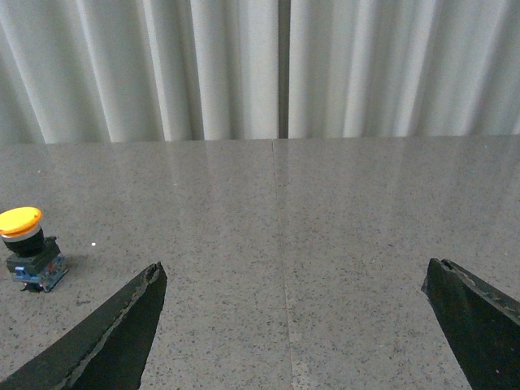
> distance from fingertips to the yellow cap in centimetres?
~27 centimeters
